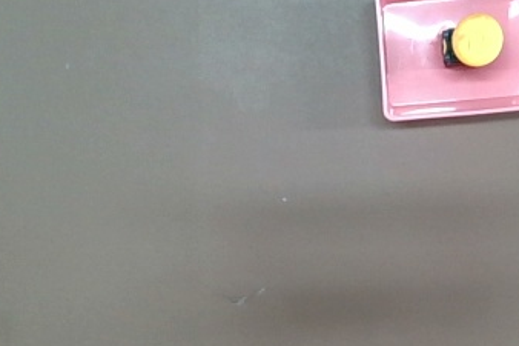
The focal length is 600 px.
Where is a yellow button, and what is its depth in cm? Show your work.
Position in the image: (476, 40)
Edges: (477, 14), (477, 66)
Apparent size = 66 − 14 = 52 px
Actual size ≈ 3.8 cm
Distance = focal length × actual size ÷ apparent size = 600 × 3.8 ÷ 52 = 43.8 cm
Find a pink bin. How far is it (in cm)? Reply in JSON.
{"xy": [418, 6], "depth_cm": 52.3}
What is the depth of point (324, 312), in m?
0.590
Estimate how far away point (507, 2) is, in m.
0.522
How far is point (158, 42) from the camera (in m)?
0.530
